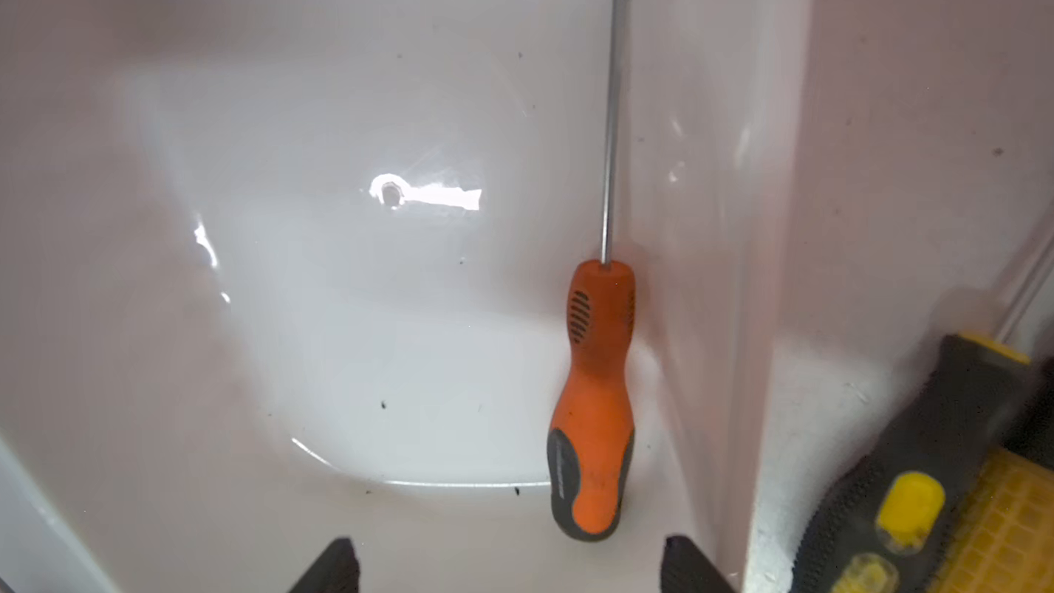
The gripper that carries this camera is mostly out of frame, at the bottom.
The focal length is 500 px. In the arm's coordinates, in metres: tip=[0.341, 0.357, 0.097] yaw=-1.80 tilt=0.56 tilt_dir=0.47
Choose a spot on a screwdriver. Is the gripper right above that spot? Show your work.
Screwdriver: pixel (590, 427)
Where the gripper would land: (591, 461)
Offset right in the picture ~ 0.000 m
Offset up in the picture ~ 0.009 m
Picture right, in the arm's axes = (cos(yaw), sin(yaw)) = (cos(-1.80), sin(-1.80)) = (-0.227, -0.974)
Picture up, in the arm's axes = (-sin(yaw), cos(yaw)) = (0.974, -0.227)
Move = offset right * picture right + offset up * picture up = 0.000 * (-0.227, -0.974) + 0.009 * (0.974, -0.227) = (0.009, -0.002) m
Target = tip + move = (0.341, 0.357) + (0.009, -0.002) = (0.350, 0.355) m
Distance to move = sqrt(0.009**2 + (-0.002)**2) = 0.009 m
Lined up (within 0.02 m)? 0.009 < 0.02, so yes
